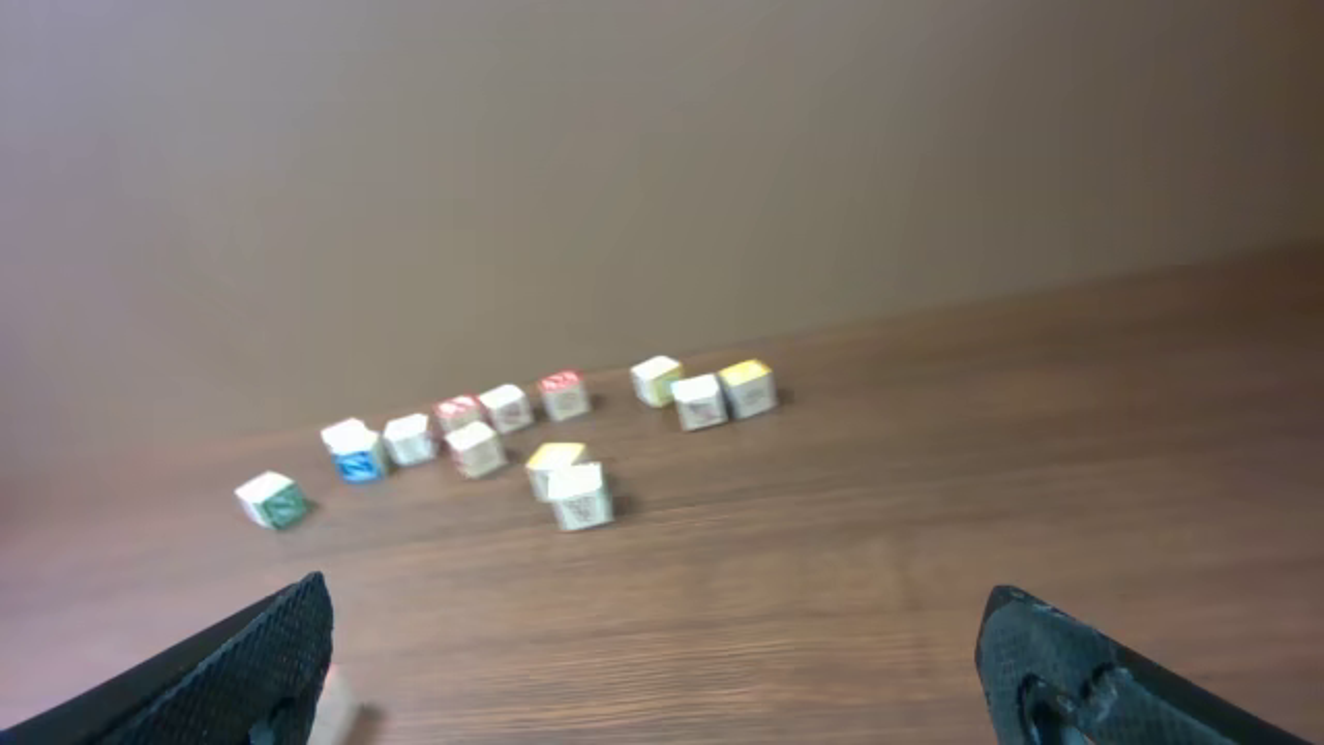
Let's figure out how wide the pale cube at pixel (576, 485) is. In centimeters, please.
Approx. 3.5 cm
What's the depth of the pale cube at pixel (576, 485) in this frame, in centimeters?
Approx. 42.7 cm
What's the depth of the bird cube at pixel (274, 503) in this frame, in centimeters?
Approx. 51.9 cm
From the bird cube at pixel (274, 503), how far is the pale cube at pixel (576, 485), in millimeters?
Approx. 265 mm
